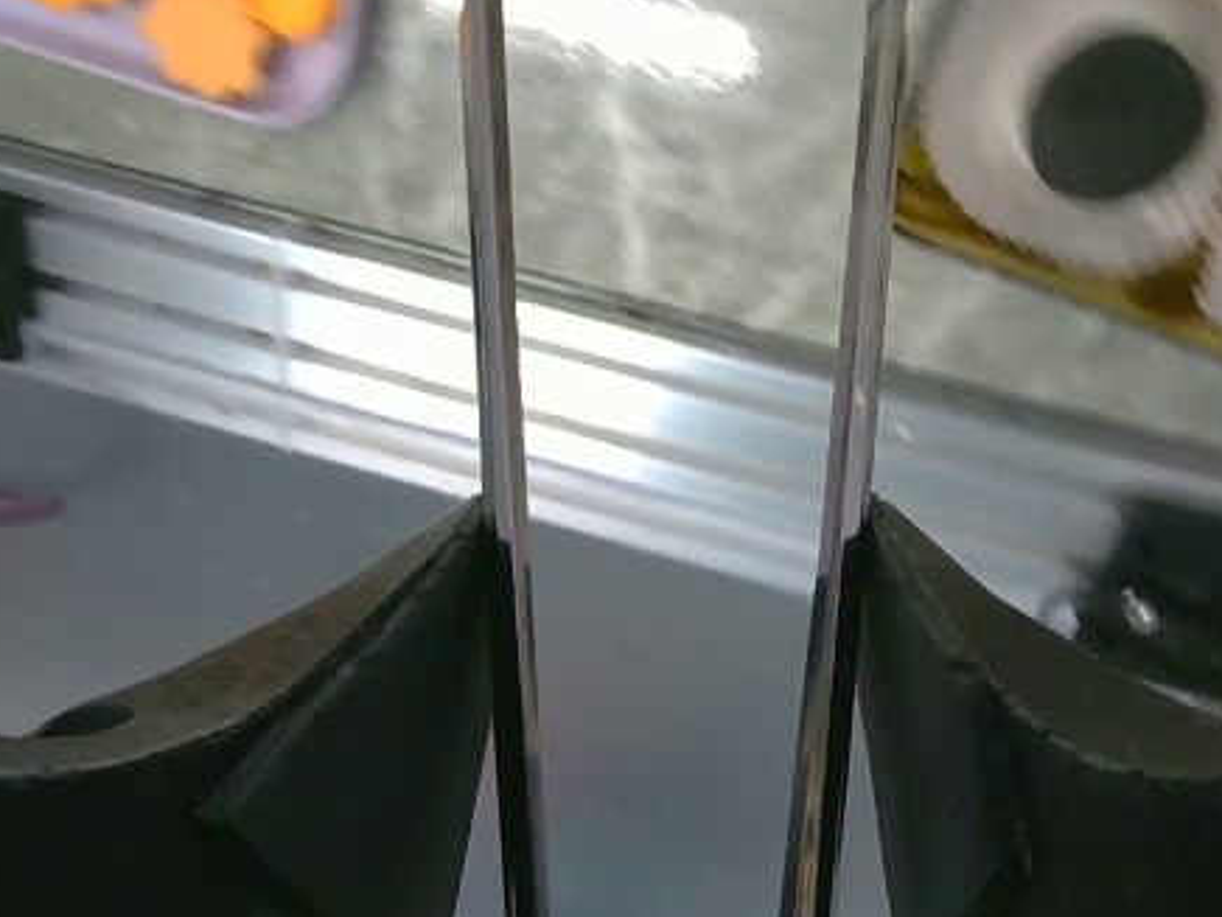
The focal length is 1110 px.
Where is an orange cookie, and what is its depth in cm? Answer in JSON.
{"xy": [200, 26], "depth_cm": 33.8}
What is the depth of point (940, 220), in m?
0.304
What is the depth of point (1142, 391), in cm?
34.7
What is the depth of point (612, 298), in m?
0.373
